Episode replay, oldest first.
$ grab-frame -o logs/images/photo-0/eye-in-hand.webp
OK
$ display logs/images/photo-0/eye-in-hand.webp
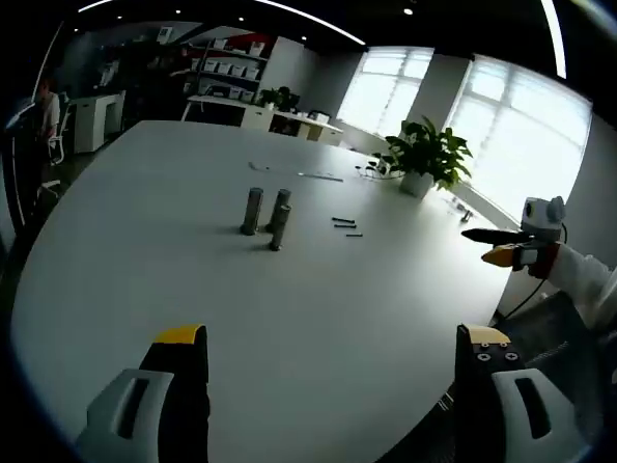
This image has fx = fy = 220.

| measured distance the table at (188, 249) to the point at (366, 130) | 3.597 m |
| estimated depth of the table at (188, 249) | 0.265 m |
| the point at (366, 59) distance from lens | 3.130 m |
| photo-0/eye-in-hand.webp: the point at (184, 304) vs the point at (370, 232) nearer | the point at (184, 304) |
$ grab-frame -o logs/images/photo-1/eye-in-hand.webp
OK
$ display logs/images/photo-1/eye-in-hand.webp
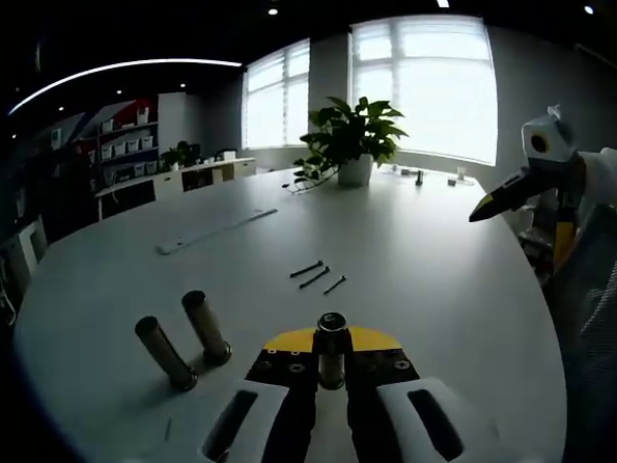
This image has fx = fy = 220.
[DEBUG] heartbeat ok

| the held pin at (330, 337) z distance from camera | 0.102 m |
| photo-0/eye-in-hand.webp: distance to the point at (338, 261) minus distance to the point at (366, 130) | -2.892 m |
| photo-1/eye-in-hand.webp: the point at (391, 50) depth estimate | 1.800 m |
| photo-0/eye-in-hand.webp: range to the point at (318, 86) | 4.296 m |
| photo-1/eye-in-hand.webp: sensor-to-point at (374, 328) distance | 0.186 m |
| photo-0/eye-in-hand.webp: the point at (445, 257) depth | 0.542 m |
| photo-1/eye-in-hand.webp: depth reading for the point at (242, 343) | 0.174 m |
